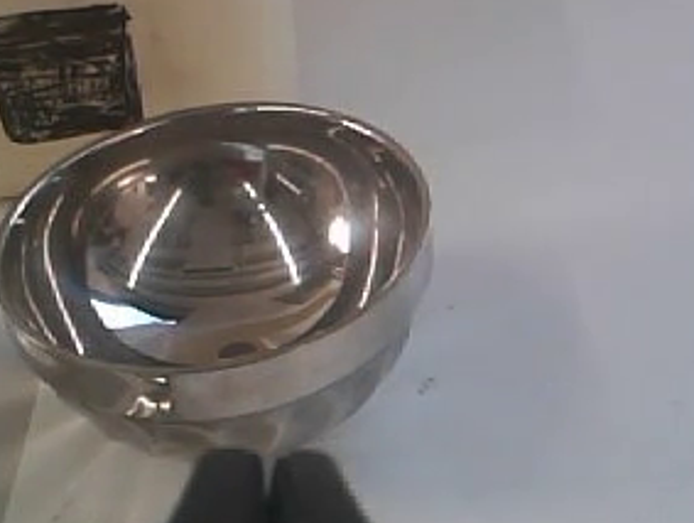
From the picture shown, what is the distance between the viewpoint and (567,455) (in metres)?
0.350

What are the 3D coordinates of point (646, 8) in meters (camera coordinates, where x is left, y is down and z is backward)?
(-0.133, -0.113, -0.549)

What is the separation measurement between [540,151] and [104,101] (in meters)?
0.167

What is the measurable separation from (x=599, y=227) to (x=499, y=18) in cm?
16.0

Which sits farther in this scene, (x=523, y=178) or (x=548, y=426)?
(x=523, y=178)

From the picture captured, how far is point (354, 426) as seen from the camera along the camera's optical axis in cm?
36.6

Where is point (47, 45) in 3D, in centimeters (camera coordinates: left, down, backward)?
(10.5, -7.6, -41.6)

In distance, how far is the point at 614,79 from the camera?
0.503 metres

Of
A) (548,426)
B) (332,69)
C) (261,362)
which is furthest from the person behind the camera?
(332,69)

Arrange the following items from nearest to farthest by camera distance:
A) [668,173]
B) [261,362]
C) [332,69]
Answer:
[261,362] → [668,173] → [332,69]

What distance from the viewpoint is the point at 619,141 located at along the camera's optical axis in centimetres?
46.9

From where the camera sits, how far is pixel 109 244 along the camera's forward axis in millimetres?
365

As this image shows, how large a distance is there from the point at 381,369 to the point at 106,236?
0.098 m

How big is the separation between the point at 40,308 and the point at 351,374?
0.090m

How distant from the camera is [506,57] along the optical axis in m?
0.527

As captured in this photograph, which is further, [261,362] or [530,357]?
[530,357]

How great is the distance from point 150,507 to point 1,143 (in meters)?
0.172

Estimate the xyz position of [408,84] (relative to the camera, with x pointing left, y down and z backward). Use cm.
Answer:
(-2.6, -7.6, -51.9)

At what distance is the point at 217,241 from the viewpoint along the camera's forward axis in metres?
0.372

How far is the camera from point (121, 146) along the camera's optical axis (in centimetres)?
37.7

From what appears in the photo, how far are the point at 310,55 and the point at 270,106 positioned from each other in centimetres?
17.5

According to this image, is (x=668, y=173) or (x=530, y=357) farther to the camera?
(x=668, y=173)

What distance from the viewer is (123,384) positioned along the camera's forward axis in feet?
0.997
